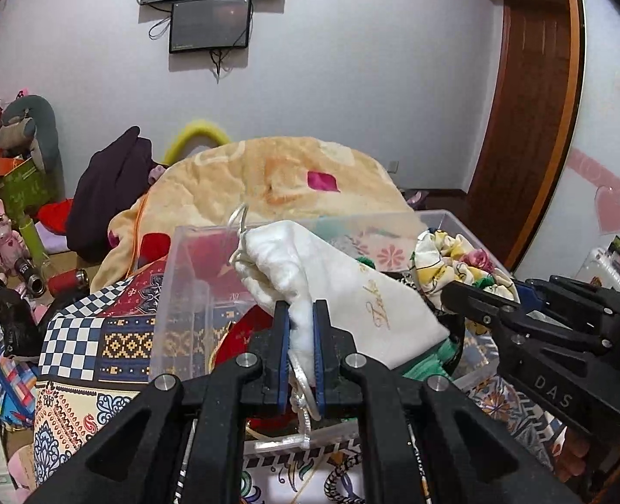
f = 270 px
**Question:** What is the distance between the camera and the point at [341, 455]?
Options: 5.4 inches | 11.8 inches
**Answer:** 5.4 inches

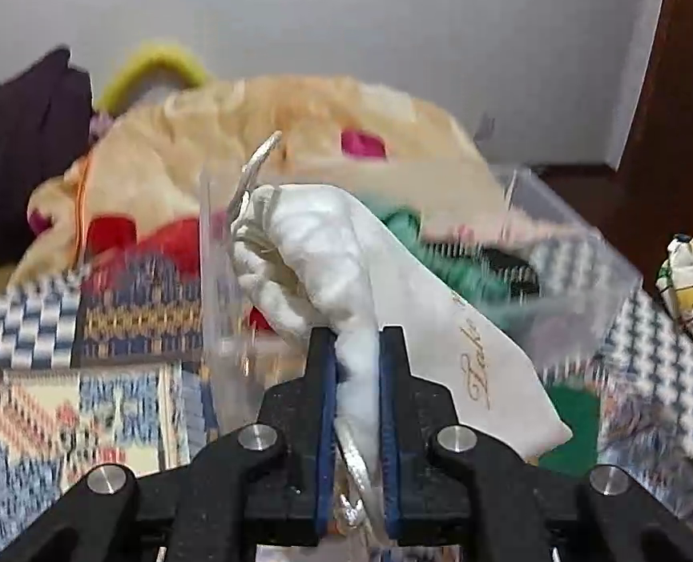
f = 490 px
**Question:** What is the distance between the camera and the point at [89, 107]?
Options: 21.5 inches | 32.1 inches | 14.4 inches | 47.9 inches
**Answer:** 32.1 inches

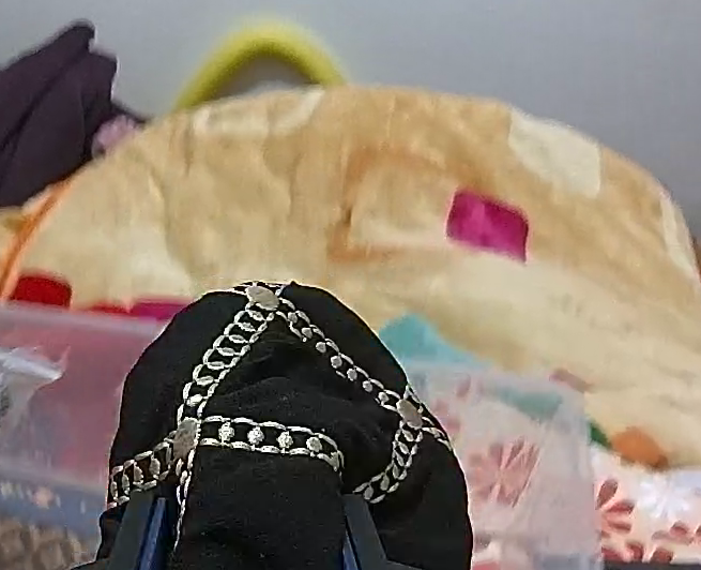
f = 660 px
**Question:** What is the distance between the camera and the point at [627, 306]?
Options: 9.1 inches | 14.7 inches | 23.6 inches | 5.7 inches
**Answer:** 23.6 inches

